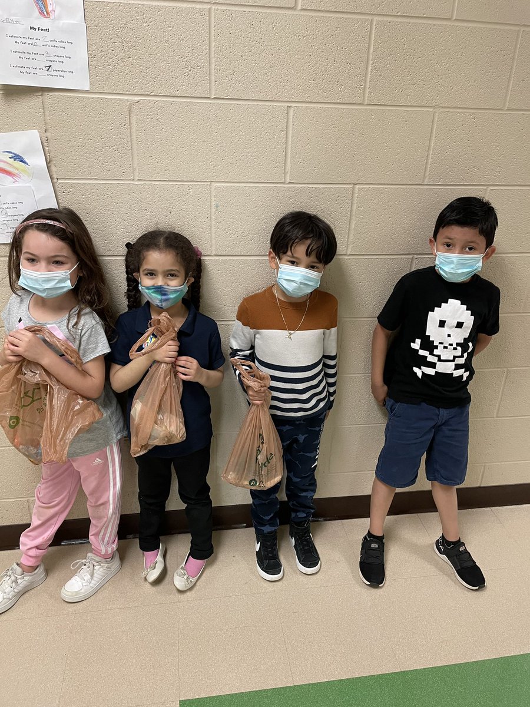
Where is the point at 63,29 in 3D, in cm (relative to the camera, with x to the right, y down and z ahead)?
(-57, -92, 137)

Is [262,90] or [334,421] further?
[334,421]

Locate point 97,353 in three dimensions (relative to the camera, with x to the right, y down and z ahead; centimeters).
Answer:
(-53, 0, 154)

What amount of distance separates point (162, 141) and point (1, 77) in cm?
47

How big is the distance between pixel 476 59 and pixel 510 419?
1411 mm

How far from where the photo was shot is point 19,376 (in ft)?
4.85

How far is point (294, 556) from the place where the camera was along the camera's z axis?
6.56 ft

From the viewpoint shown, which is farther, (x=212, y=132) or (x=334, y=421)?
(x=334, y=421)

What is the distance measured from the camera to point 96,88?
4.73 ft

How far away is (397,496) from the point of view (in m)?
2.21

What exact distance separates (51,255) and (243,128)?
2.33 feet

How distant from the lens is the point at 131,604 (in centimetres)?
176

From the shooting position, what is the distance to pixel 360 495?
85.4 inches

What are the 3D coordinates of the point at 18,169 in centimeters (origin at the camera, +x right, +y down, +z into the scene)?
(-76, -57, 150)

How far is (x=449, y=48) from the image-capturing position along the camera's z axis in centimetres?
153

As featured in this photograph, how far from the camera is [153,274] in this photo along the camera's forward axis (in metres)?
1.49

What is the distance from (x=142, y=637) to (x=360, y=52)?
2031 mm

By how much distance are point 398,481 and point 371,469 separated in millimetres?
266

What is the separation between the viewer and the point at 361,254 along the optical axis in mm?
1754

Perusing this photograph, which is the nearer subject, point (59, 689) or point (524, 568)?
point (59, 689)

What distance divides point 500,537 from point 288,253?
5.19ft
